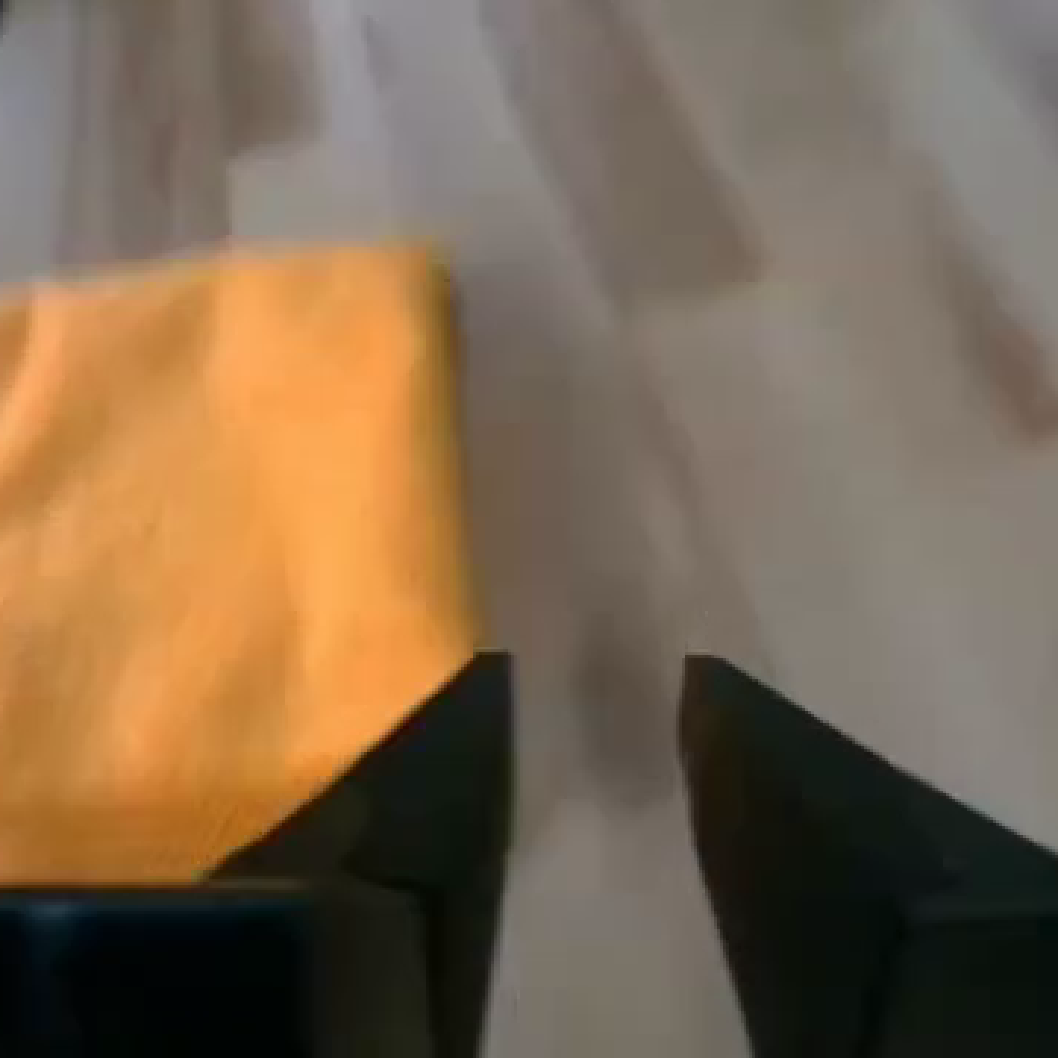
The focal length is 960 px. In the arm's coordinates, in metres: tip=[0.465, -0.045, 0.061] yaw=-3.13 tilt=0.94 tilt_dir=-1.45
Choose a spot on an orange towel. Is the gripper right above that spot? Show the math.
Orange towel: pixel (33, 586)
Going straight down, the gripper lands at: (643, 861)
Offset right in the image ≈ -0.132 m
Offset up in the image ≈ 0.065 m
Image right, in the arm's axes = (cos(yaw), sin(yaw)) = (cos(-3.13), sin(-3.13)) = (-1.000, -0.012)
Image up, in the arm's axes = (-sin(yaw), cos(yaw)) = (0.012, -1.000)
Move = offset right · image right + offset up · image up = -0.132 · (-1.000, -0.012) + 0.065 · (0.012, -1.000) = (0.133, -0.063) m
Target = tip + move = (0.465, -0.045) + (0.133, -0.063) = (0.598, -0.108) m
Length of the move = √(0.133² + (-0.063)²) = 0.147 m
Lined up (within 0.02 m)? 0.147 ≥ 0.02, so no
